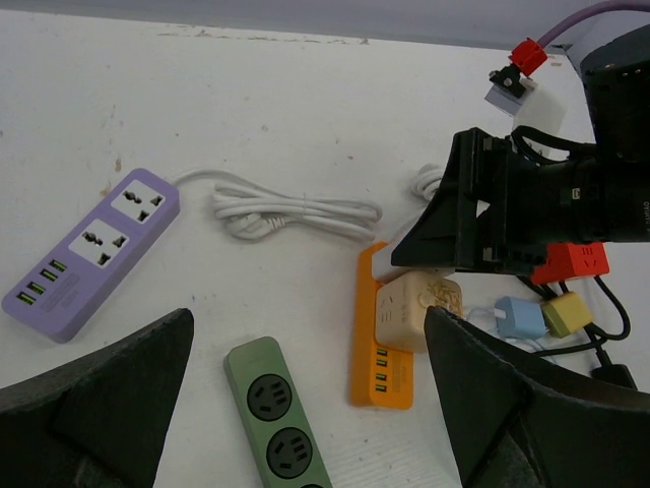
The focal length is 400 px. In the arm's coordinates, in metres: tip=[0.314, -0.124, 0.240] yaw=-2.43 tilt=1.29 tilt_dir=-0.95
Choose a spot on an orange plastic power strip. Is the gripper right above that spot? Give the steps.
Orange plastic power strip: at (380, 370)
Spot straight below the gripper: (248, 377)
Error right in the image ≈ 0.115 m
Error up in the image ≈ 0.009 m
Image right, in the arm's axes = (cos(yaw), sin(yaw)) = (cos(-2.43), sin(-2.43)) = (-0.757, -0.653)
Image up, in the arm's axes = (-sin(yaw), cos(yaw)) = (0.653, -0.757)
Move = error right × image right + error up × image up = 0.115 × (-0.757, -0.653) + 0.009 × (0.653, -0.757) = (-0.081, -0.082) m
New position = tip + move = (0.314, -0.124) + (-0.081, -0.082) = (0.233, -0.206) m
Distance to move = √((-0.081)² + (-0.082)²) = 0.115 m
Lined up (within 0.02 m)? 0.115 ≥ 0.02, so no
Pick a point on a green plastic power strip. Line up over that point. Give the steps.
Green plastic power strip: at (280, 436)
Spot straight below the gripper: (248, 377)
Error right in the image ≈ 0.029 m
Error up in the image ≈ -0.045 m
Image right, in the arm's axes = (cos(yaw), sin(yaw)) = (cos(-2.43), sin(-2.43)) = (-0.757, -0.653)
Image up, in the arm's axes = (-sin(yaw), cos(yaw)) = (0.653, -0.757)
Move = error right × image right + error up × image up = 0.029 × (-0.757, -0.653) + (-0.045) × (0.653, -0.757) = (-0.051, 0.015) m
New position = tip + move = (0.314, -0.124) + (-0.051, 0.015) = (0.263, -0.109) m
Distance to move = √((-0.051)² + 0.015²) = 0.053 m
Lined up before the move (within 0.02 m)? 0.053 ≥ 0.02, so no
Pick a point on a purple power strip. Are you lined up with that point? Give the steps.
Purple power strip: at (62, 292)
Spot straight below the gripper: (248, 377)
Error right in the image ≈ -0.147 m
Error up in the image ≈ 0.057 m
Image right, in the arm's axes = (cos(yaw), sin(yaw)) = (cos(-2.43), sin(-2.43)) = (-0.757, -0.653)
Image up, in the arm's axes = (-sin(yaw), cos(yaw)) = (0.653, -0.757)
Move = error right × image right + error up × image up = -0.147 × (-0.757, -0.653) + 0.057 × (0.653, -0.757) = (0.148, 0.053) m
New position = tip + move = (0.314, -0.124) + (0.148, 0.053) = (0.462, -0.071) m
Distance to move = √(0.148² + 0.053²) = 0.157 m
Lined up (within 0.02 m)? 0.157 ≥ 0.02, so no
